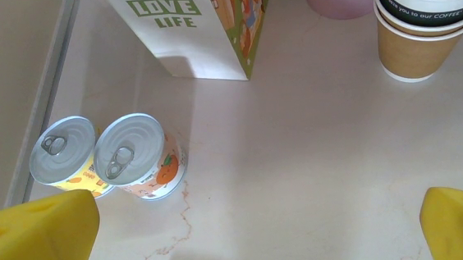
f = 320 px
Q1. Distance-wise, which is closer to the fingertips: the small tin at <140, 159> or the small round container at <61, 156>?
A1. small tin

